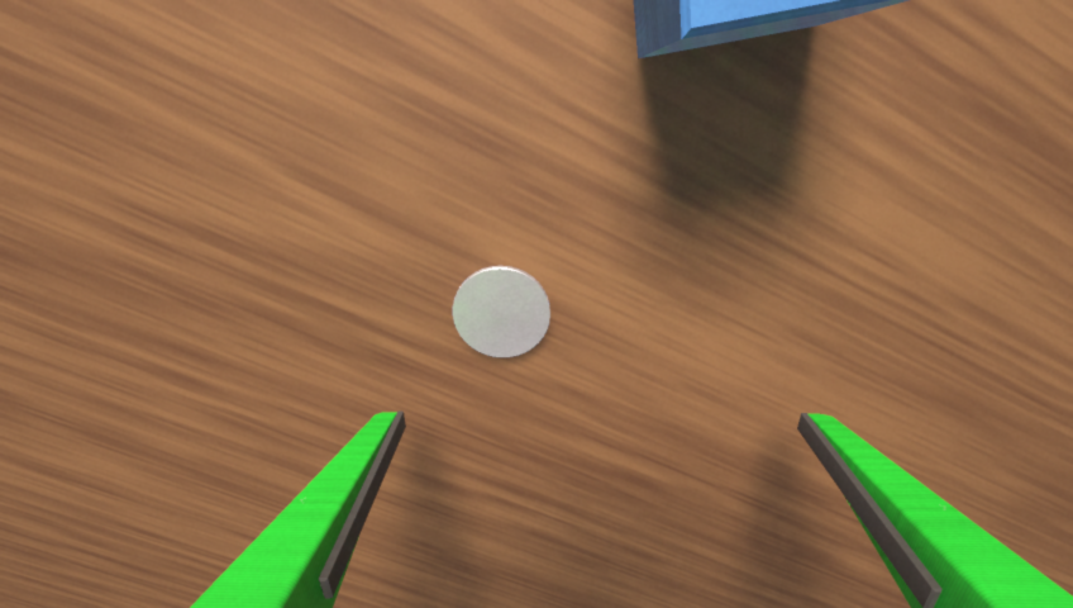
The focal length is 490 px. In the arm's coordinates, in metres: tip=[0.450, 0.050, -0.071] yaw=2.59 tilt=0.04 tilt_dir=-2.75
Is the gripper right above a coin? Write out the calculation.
Coin: at (501, 312)
Spot straight below the gripper: (591, 379)
Offset right in the picture ≈ -0.022 m
Offset up in the picture ≈ 0.021 m
Picture right, in the arm's axes = (cos(yaw), sin(yaw)) = (cos(2.59), sin(2.59)) = (-0.852, 0.524)
Picture up, in the arm's axes = (-sin(yaw), cos(yaw)) = (-0.524, -0.852)
Move = offset right × picture right + offset up × picture up = -0.022 × (-0.852, 0.524) + 0.021 × (-0.524, -0.852) = (0.008, -0.029) m
New position = tip + move = (0.450, 0.050) + (0.008, -0.029) = (0.458, 0.021) m
Distance to move = √(0.008² + (-0.029)²) = 0.030 m
Lined up (within 0.02 m)? 0.030 ≥ 0.02, so no
